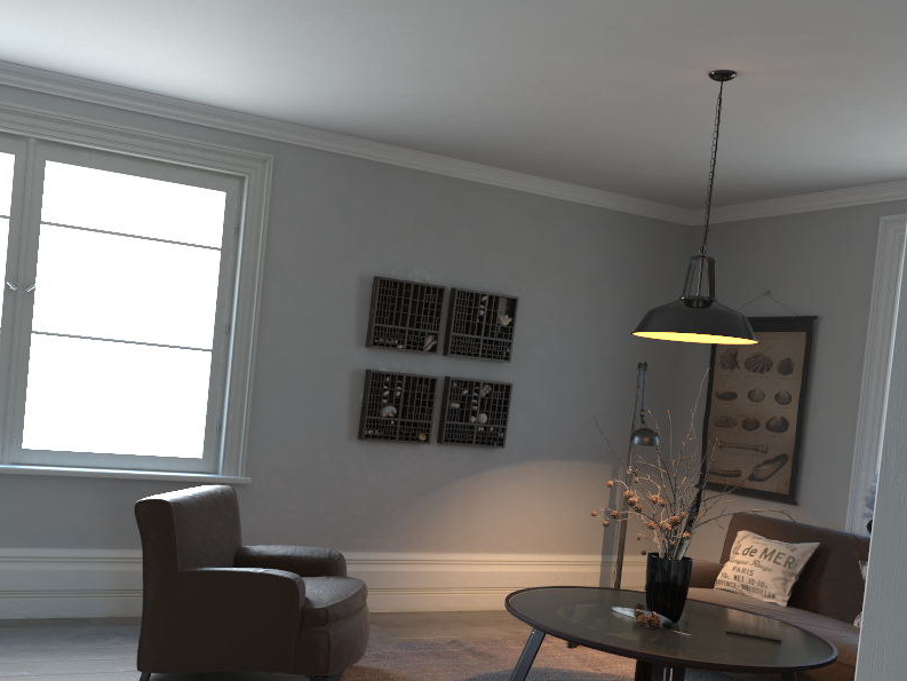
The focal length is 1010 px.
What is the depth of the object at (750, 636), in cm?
407.1
